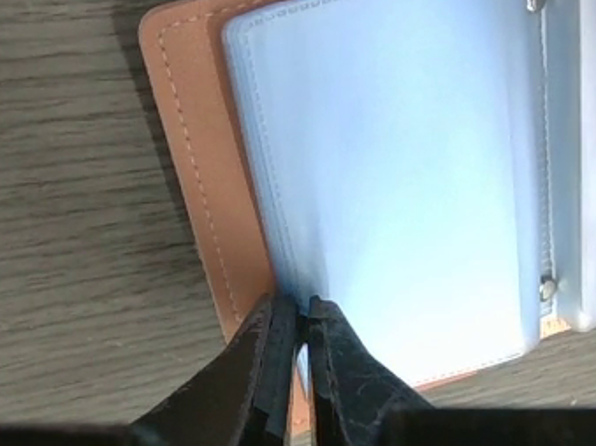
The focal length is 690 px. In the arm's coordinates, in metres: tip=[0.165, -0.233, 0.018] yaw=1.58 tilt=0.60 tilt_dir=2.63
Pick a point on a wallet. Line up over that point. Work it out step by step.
Wallet: at (500, 137)
Where the gripper would land: (287, 300)
Gap right in the picture ~ 0.044 m
Gap up in the picture ~ 0.037 m
Picture right, in the arm's axes = (cos(yaw), sin(yaw)) = (cos(1.58), sin(1.58)) = (-0.009, 1.000)
Picture up, in the arm's axes = (-sin(yaw), cos(yaw)) = (-1.000, -0.009)
Move = gap right * picture right + gap up * picture up = 0.044 * (-0.009, 1.000) + 0.037 * (-1.000, -0.009) = (-0.037, 0.044) m
Goal = tip + move = (0.165, -0.233) + (-0.037, 0.044) = (0.128, -0.189) m
Distance to move = sqrt((-0.037)**2 + 0.044**2) = 0.057 m
Lined up before moving (within 0.02 m)? 0.057 >= 0.02, so no
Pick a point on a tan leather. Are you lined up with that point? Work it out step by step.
Tan leather: at (180, 34)
Where the gripper would land: (287, 300)
Gap right in the picture ~ -0.021 m
Gap up in the picture ~ 0.058 m
Picture right, in the arm's axes = (cos(yaw), sin(yaw)) = (cos(1.58), sin(1.58)) = (-0.009, 1.000)
Picture up, in the arm's axes = (-sin(yaw), cos(yaw)) = (-1.000, -0.009)
Move = gap right * picture right + gap up * picture up = -0.021 * (-0.009, 1.000) + 0.058 * (-1.000, -0.009) = (-0.058, -0.022) m
Goal = tip + move = (0.165, -0.233) + (-0.058, -0.022) = (0.107, -0.255) m
Distance to move = sqrt((-0.058)**2 + (-0.022)**2) = 0.062 m
Lined up (within 0.02 m)? 0.062 >= 0.02, so no
